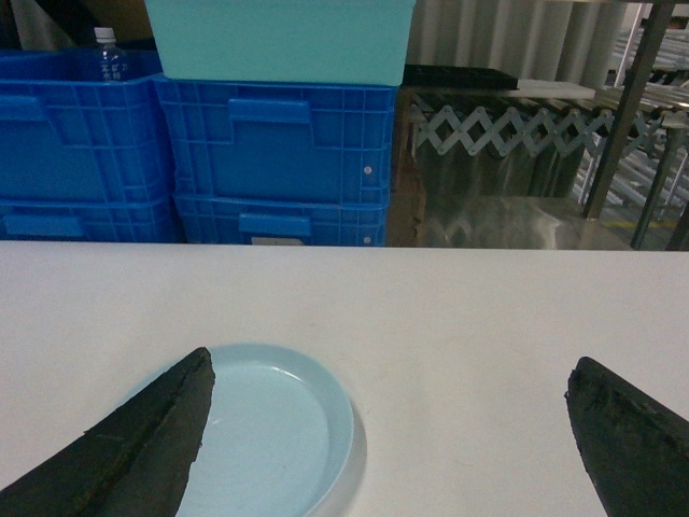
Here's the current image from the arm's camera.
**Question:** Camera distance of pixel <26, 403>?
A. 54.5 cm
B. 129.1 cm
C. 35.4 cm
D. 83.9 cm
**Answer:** C. 35.4 cm

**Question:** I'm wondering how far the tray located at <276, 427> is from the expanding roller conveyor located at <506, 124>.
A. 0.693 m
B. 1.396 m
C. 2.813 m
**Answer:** B. 1.396 m

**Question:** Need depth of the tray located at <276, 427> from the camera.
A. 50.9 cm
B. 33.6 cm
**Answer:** B. 33.6 cm

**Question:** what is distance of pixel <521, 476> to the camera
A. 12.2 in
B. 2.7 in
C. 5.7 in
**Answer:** A. 12.2 in

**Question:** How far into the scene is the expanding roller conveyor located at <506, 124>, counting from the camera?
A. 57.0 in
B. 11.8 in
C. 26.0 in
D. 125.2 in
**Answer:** A. 57.0 in

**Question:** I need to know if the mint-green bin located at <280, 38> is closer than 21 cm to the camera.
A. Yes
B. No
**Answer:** B. No

